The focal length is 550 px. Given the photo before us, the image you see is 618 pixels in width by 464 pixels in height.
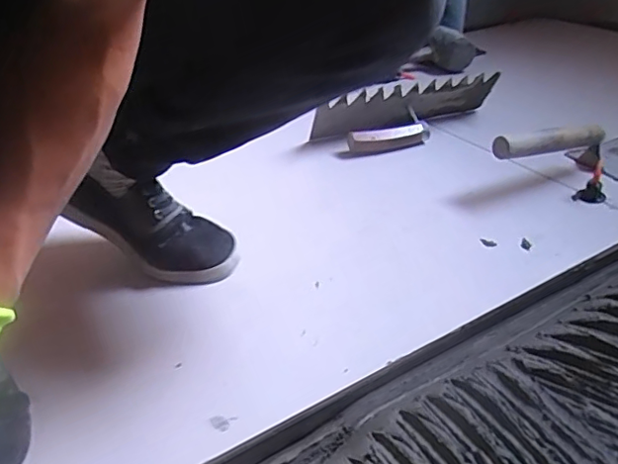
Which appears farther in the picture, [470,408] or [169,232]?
[169,232]

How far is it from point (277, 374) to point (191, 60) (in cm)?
27.5

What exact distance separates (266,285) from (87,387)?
20.1cm

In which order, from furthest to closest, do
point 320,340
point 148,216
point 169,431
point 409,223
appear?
point 409,223
point 148,216
point 320,340
point 169,431

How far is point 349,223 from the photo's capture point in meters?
0.70

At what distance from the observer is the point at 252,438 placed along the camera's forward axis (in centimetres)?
43.4

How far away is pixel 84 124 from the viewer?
339 mm

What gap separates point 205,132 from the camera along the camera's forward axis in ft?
1.53

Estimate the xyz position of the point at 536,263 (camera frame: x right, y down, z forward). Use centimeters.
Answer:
(25.0, 3.4, 60.8)

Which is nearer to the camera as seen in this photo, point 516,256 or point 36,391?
point 36,391

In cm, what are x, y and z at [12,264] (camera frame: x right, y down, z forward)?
(-18.5, 2.0, 34.3)

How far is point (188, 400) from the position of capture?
47.4cm

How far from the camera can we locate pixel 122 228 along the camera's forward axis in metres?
0.60

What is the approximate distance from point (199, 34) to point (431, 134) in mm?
505

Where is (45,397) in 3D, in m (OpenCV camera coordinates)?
(-0.220, 0.138, 0.462)

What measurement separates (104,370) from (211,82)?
10.84 inches

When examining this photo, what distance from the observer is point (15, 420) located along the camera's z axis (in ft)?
1.37

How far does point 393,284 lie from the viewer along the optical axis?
1.927 ft

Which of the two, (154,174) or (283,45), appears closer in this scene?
(283,45)

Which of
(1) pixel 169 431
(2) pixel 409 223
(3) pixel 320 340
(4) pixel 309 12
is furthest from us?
(2) pixel 409 223

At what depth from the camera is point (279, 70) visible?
0.42 meters

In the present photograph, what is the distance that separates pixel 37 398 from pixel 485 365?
1.278 ft

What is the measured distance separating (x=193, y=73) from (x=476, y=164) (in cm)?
49.3
